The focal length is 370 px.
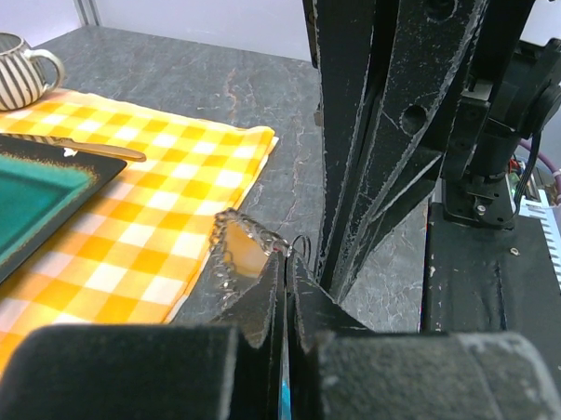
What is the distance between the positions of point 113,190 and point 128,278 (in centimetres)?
11.8

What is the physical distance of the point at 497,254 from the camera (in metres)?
0.335

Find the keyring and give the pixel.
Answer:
[229,256]

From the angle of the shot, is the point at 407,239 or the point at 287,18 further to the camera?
the point at 287,18

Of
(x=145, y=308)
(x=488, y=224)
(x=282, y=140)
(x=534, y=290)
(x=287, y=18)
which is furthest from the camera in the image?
(x=287, y=18)

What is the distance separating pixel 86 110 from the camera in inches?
19.49

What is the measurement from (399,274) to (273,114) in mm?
297

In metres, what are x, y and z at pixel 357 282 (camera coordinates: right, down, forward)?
(0.067, 0.062, 0.313)

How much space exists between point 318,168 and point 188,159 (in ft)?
0.495

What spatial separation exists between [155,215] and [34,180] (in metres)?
0.137

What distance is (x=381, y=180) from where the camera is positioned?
0.410 feet

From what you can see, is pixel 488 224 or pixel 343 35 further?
pixel 488 224

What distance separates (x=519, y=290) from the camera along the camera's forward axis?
30.5 centimetres

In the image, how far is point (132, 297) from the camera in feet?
0.947

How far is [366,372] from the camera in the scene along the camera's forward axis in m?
0.031

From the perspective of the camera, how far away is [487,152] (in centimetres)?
37.9

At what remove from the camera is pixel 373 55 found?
0.113m

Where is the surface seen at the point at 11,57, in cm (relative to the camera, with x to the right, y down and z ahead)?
(-32.9, -18.7, 45.6)
